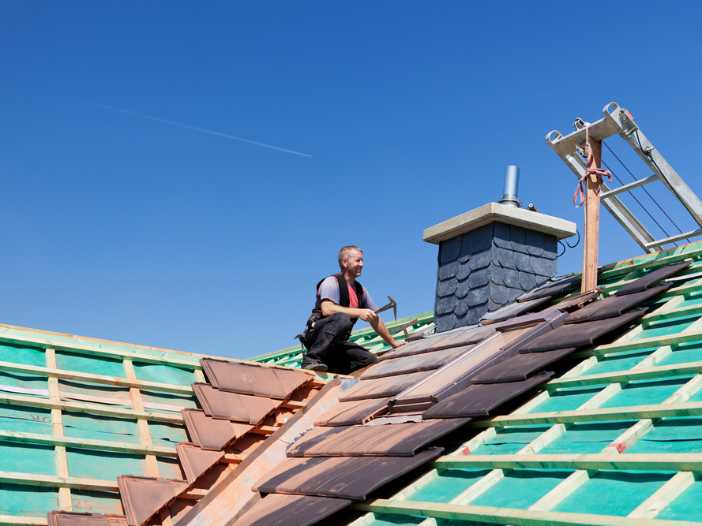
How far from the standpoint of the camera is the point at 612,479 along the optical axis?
2571 millimetres

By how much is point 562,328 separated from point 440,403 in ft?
3.65

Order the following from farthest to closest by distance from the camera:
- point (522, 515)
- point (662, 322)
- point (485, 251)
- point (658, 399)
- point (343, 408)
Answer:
point (485, 251) → point (343, 408) → point (662, 322) → point (658, 399) → point (522, 515)

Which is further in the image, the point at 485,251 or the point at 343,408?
the point at 485,251

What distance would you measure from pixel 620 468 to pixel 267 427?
2985 millimetres

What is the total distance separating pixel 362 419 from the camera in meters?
4.39

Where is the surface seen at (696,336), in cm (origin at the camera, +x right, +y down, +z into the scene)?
(181, 39, 347)

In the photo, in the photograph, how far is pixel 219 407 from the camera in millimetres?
5045

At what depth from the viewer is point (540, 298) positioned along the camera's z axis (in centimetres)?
550

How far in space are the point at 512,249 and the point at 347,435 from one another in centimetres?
284

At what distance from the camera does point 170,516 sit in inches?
163

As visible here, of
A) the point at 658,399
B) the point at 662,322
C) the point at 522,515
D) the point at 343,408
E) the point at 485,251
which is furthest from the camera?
the point at 485,251

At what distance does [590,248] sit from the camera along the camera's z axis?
5266mm

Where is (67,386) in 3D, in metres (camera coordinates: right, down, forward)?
(-2.03, 0.89, 4.84)

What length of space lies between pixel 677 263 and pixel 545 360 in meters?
1.74

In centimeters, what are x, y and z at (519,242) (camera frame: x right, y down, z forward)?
(161, -19, 632)

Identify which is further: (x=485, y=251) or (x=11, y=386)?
(x=485, y=251)

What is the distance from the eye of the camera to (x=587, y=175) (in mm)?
5410

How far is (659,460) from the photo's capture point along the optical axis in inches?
96.4

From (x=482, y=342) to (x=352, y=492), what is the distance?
6.01ft

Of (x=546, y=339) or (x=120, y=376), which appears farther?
(x=120, y=376)

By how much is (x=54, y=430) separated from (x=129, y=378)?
2.59 ft

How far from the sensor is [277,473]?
4272mm
